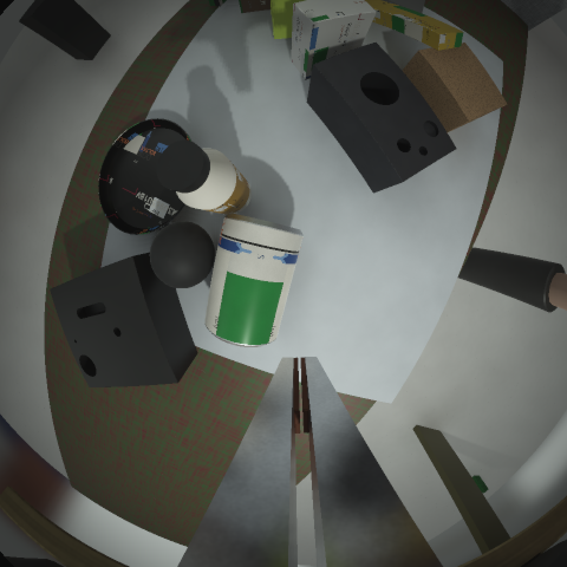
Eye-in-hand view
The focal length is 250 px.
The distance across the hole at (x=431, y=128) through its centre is 1.6 centimetres.
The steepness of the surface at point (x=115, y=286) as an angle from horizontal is 0°.
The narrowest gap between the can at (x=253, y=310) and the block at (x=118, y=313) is 4.4 centimetres.
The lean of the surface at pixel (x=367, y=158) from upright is 0°.
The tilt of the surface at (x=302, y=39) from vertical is 0°.
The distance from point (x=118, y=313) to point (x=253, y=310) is 14.2 centimetres.
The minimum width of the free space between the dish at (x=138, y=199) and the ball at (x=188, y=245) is 0.9 centimetres.
